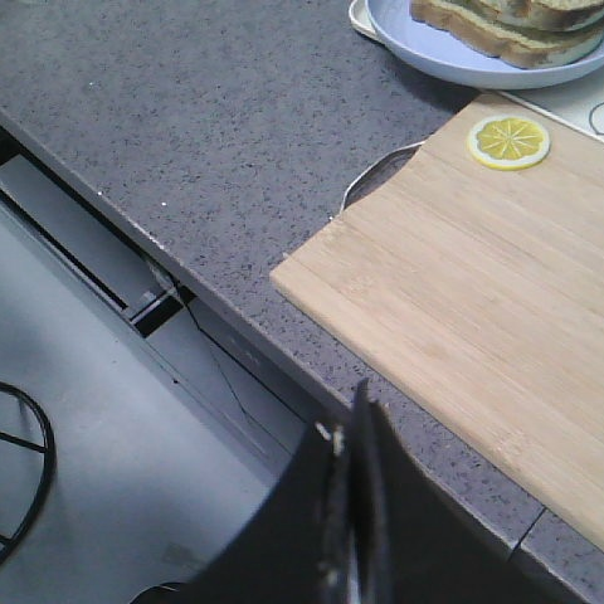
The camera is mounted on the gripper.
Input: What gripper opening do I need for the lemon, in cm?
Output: Somewhere near 5.7 centimetres.
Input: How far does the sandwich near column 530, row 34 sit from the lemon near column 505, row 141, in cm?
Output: About 10.3 centimetres.
